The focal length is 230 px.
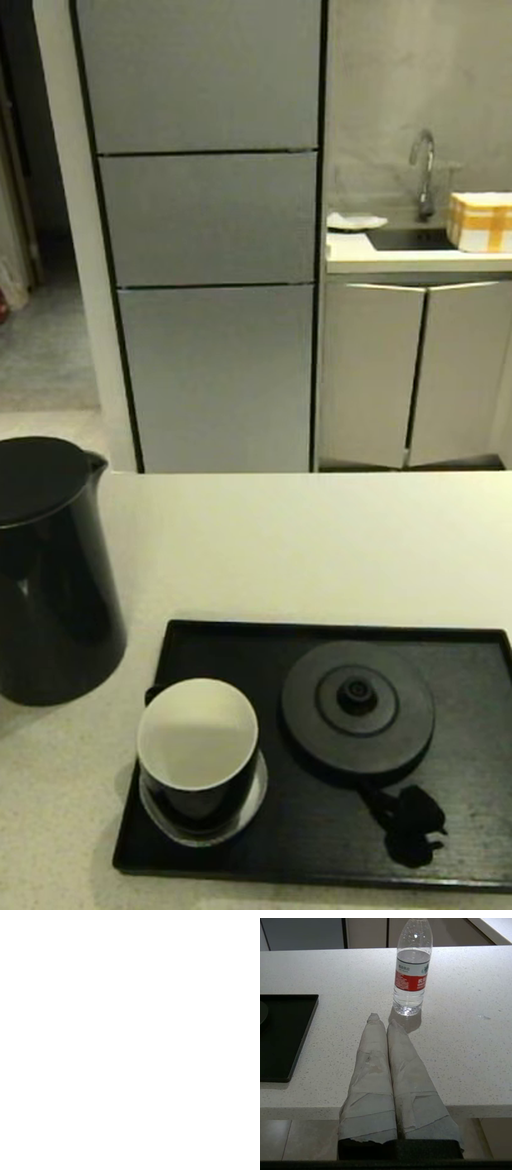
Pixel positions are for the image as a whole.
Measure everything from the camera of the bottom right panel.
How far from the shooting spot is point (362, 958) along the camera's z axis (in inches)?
26.51

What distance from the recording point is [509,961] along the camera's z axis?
0.669 m

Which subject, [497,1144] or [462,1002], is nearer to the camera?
[462,1002]

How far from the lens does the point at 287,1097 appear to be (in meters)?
0.322

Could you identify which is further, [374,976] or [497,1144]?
[497,1144]

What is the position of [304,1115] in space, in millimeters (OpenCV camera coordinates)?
(-122, 106, 322)

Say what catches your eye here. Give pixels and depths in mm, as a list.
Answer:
- black tray (281, 1040): 400 mm

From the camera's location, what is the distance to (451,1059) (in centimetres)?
38.9

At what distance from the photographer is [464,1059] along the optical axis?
1.278ft

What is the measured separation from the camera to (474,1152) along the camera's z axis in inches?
40.24

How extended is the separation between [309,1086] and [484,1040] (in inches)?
12.56

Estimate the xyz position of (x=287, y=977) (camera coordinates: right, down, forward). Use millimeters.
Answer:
(-264, -178, 581)

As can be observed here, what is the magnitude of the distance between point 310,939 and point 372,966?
4.108 ft

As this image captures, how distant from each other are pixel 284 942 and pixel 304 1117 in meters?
1.683

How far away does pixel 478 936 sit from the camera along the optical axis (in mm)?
1042

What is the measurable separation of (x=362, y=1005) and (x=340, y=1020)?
0.227ft

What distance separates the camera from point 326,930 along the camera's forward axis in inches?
63.29

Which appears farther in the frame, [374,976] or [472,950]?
[472,950]
